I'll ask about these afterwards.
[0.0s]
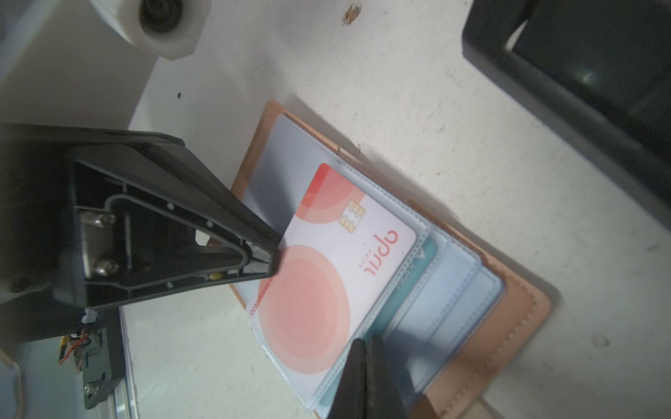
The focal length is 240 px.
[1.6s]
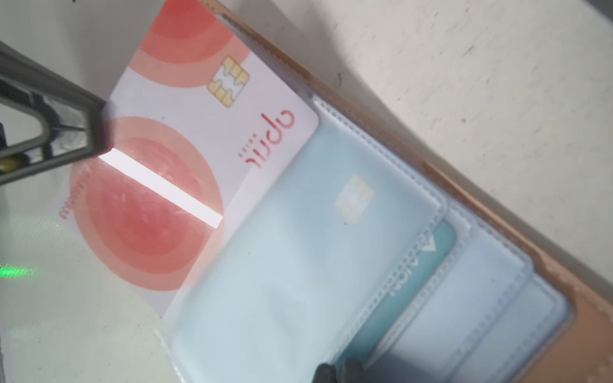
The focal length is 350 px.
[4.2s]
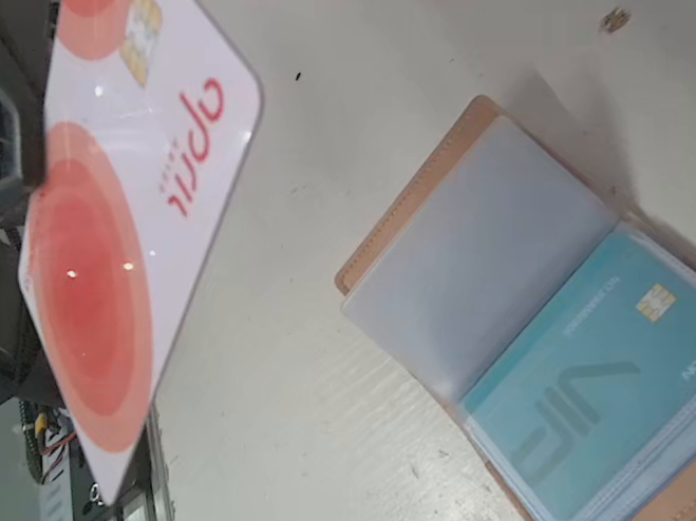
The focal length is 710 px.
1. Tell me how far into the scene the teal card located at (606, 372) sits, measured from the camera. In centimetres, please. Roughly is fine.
27 cm
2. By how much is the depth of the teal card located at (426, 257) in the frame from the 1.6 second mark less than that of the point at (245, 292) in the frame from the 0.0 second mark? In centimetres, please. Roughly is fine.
5 cm
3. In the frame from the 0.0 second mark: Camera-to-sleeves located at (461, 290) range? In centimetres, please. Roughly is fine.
8 cm
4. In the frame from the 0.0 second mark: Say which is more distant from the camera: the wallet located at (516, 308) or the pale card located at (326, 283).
the pale card
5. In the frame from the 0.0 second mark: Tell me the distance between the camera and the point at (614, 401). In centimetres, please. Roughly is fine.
7 cm
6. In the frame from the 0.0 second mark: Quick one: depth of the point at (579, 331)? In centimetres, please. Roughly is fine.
7 cm
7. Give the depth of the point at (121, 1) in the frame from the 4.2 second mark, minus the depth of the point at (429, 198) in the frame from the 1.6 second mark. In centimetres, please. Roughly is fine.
2 cm
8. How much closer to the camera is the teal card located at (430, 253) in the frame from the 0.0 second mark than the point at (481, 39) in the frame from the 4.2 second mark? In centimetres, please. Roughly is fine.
27 cm
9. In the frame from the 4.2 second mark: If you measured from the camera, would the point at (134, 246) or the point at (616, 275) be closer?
the point at (134, 246)
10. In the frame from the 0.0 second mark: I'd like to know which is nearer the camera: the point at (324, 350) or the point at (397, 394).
the point at (397, 394)
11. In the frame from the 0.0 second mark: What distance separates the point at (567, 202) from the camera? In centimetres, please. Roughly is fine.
8 cm
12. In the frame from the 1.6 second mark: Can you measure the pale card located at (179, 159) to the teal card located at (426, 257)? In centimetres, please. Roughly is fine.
8 cm
